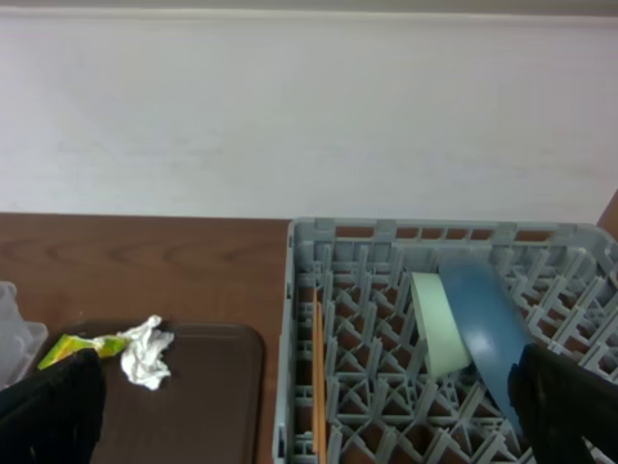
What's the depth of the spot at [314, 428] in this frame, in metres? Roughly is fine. The spot at [314, 428] sits about 0.47 m away.
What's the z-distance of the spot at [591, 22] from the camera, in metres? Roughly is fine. That's 0.58 m.
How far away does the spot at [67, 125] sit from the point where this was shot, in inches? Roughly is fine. The spot at [67, 125] sits about 27 in away.
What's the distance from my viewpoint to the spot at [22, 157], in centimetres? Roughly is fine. About 71 cm.
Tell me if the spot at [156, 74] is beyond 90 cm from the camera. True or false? False
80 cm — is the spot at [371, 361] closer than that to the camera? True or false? True
